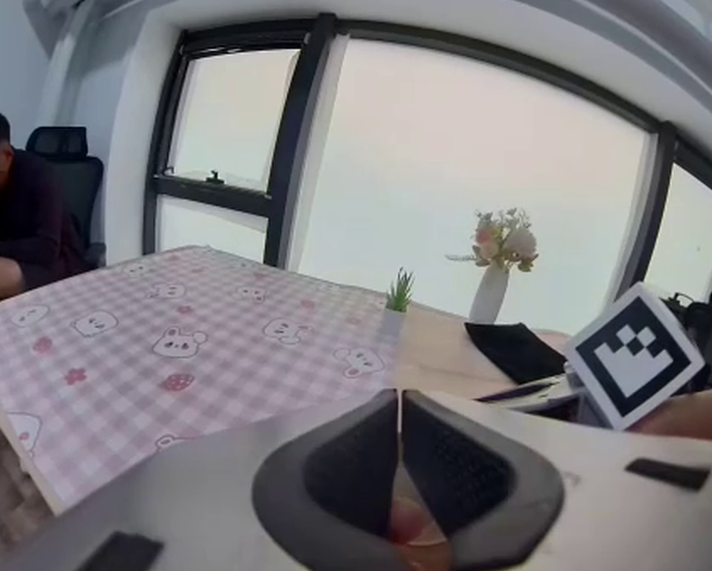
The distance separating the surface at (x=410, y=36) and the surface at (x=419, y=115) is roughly 364 millimetres.
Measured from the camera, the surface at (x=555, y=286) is 967 millimetres away.
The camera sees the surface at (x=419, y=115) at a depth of 923 millimetres.
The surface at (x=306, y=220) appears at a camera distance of 1184 millimetres.
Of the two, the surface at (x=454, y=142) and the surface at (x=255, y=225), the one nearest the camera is the surface at (x=454, y=142).
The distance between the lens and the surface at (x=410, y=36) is 777 millimetres.
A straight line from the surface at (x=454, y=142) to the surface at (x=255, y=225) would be 998 millimetres long.
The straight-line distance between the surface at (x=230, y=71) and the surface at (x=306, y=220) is 923 millimetres.
